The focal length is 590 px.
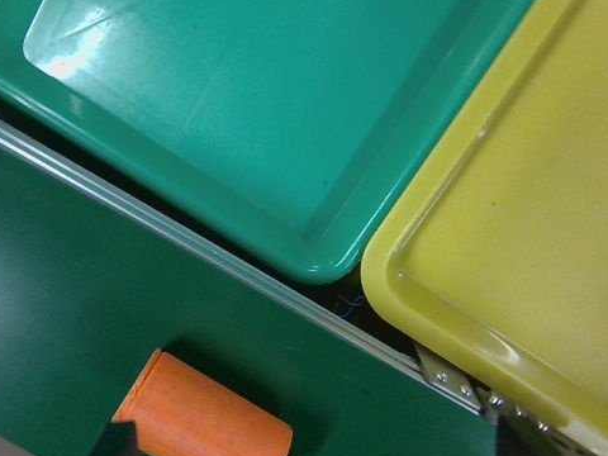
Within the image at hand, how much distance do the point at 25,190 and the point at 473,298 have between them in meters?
0.260

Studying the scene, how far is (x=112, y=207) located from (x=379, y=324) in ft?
0.576

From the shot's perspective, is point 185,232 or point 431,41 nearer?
point 185,232

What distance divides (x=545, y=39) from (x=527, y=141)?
5.8 cm

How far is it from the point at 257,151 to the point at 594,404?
0.841 ft

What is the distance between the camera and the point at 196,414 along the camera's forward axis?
271 mm

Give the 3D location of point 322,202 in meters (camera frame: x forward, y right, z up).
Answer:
(0.352, 0.011, 0.016)

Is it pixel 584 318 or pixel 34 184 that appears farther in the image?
pixel 584 318

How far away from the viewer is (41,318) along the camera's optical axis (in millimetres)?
296

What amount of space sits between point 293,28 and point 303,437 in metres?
0.222

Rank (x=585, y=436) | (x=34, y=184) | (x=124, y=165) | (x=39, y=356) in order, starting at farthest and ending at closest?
(x=585, y=436), (x=124, y=165), (x=39, y=356), (x=34, y=184)

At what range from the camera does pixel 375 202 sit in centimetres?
33.4

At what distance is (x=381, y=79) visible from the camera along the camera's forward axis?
1.100ft

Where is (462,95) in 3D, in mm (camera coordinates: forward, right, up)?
(317, 84, 70)

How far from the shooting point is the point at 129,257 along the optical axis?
28.8 centimetres

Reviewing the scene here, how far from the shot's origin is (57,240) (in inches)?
11.28

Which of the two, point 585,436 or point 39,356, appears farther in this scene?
point 585,436

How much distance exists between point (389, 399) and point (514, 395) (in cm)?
8.8

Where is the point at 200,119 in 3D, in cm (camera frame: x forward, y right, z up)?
(34.2, -6.0, 6.3)

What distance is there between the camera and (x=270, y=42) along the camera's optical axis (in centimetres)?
33.1

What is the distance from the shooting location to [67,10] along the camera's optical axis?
0.326 m

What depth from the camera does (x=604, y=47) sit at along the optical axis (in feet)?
1.082

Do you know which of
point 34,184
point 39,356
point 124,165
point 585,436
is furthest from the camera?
point 585,436
